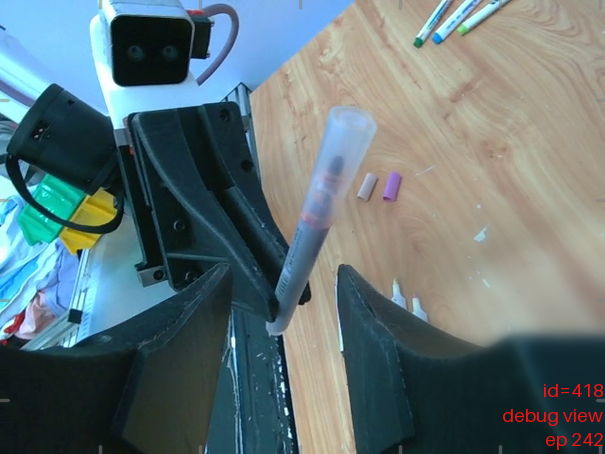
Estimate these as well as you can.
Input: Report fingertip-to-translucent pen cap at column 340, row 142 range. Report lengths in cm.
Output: Something like 6.7 cm.
